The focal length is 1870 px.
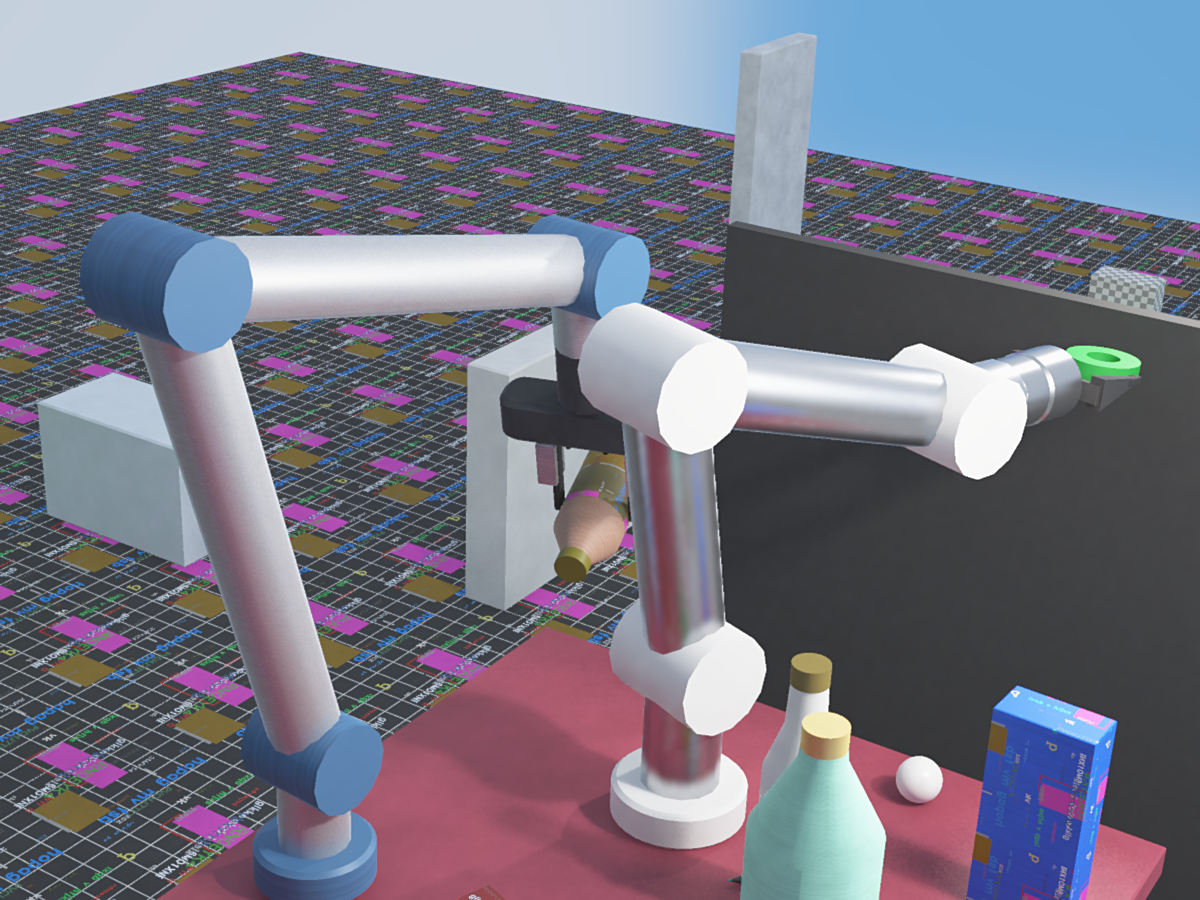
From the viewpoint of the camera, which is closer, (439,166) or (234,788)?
(234,788)

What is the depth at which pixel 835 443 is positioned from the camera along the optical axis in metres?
2.039

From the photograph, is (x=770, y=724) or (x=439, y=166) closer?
(x=770, y=724)

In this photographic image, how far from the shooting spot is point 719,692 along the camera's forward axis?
1501 mm

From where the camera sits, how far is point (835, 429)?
1.483 metres

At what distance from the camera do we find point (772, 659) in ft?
7.158

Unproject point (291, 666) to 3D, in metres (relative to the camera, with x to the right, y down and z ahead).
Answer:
(-0.226, 0.158, 1.364)

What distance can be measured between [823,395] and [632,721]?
42.4 cm

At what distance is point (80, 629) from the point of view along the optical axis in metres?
3.233

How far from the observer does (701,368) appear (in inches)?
53.54

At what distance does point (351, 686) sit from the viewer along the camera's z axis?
3095 mm

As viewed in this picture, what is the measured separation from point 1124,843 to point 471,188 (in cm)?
447.9

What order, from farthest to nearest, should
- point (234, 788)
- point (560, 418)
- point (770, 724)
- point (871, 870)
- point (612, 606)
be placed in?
point (612, 606) > point (234, 788) > point (770, 724) > point (560, 418) > point (871, 870)

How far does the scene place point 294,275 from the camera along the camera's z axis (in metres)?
1.248

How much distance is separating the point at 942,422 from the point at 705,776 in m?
0.352

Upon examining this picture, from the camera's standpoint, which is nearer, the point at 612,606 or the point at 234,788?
the point at 234,788

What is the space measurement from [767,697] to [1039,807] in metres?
0.789

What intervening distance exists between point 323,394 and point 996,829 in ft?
9.751

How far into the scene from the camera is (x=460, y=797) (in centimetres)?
160.4

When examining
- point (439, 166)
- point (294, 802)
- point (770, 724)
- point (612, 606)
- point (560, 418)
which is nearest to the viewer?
point (294, 802)

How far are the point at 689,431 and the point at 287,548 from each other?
304 millimetres

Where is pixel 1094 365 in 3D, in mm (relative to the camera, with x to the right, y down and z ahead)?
(458, -78, 1727)

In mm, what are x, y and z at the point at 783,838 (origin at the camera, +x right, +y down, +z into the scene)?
(113, 240, 1151)
